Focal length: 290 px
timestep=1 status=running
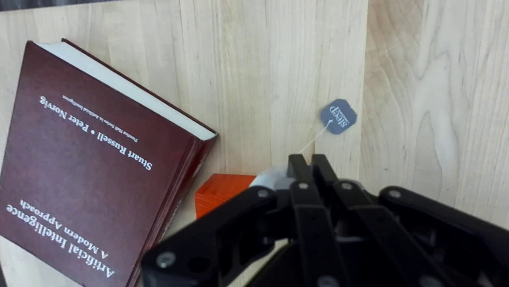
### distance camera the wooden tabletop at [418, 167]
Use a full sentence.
The estimated depth of the wooden tabletop at [418, 167] from the camera is 267 millimeters.

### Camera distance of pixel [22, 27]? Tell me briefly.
The image puts pixel [22, 27] at a depth of 318 millimeters.

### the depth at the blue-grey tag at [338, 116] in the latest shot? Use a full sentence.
The image puts the blue-grey tag at [338, 116] in the latest shot at a depth of 270 millimeters.

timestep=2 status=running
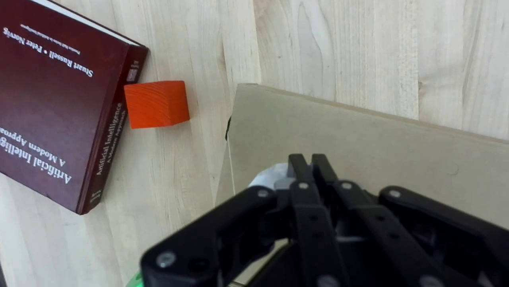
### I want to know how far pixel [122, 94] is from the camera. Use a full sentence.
Relative to the camera, pixel [122, 94] sits at a depth of 360 millimeters.

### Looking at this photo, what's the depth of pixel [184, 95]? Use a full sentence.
Relative to the camera, pixel [184, 95] sits at a depth of 367 millimeters.

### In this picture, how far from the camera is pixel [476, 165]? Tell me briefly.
The depth of pixel [476, 165] is 240 millimeters.

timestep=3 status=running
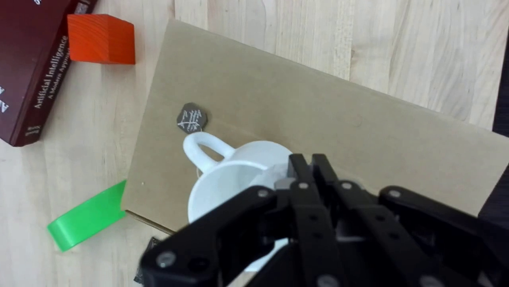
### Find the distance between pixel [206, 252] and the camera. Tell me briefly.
Along the camera's viewing axis, pixel [206, 252] is 88 millimeters out.

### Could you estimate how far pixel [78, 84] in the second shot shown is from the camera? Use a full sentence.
Looking through the camera, pixel [78, 84] in the second shot shown is about 357 millimeters away.

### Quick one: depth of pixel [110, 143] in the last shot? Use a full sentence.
The image puts pixel [110, 143] in the last shot at a depth of 407 millimeters.

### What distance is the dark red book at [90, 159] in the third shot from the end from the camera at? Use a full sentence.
The dark red book at [90, 159] in the third shot from the end is at a depth of 297 millimeters.

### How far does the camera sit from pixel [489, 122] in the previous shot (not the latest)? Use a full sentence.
In camera coordinates, pixel [489, 122] in the previous shot (not the latest) has a depth of 306 millimeters.

